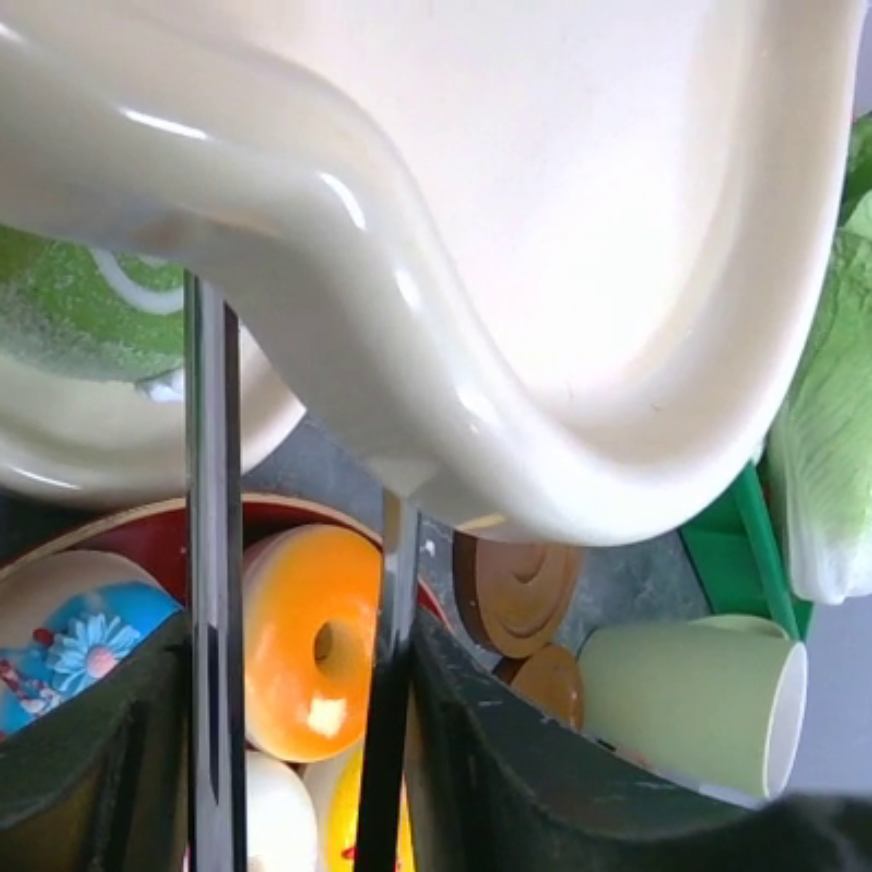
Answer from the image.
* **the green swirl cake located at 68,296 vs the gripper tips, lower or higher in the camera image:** higher
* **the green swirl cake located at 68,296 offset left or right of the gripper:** 1.7in left
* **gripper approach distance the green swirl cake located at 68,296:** 2.3in
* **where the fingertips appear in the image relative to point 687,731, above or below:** above
